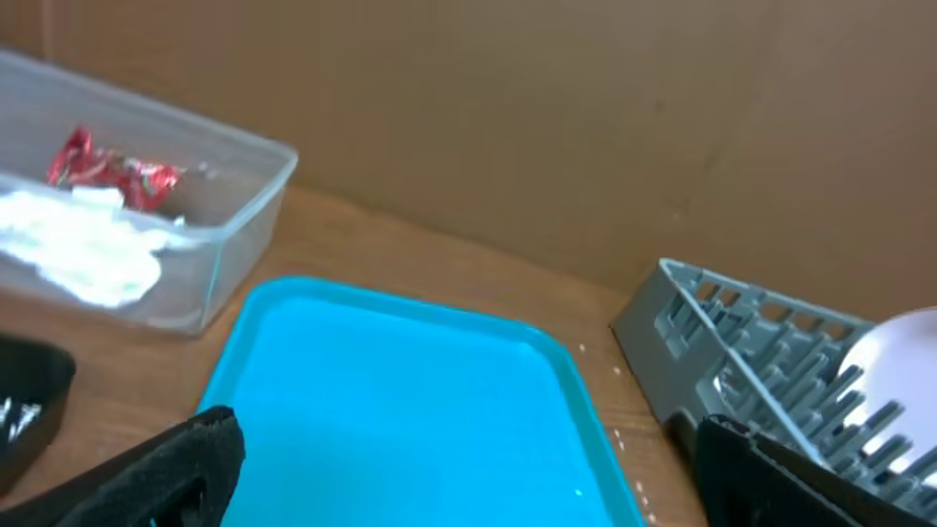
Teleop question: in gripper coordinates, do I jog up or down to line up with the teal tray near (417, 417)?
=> Down.
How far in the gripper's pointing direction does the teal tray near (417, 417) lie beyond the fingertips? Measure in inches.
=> 7.7 inches.
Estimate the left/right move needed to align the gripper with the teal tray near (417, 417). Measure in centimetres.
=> Left 3.8 centimetres.
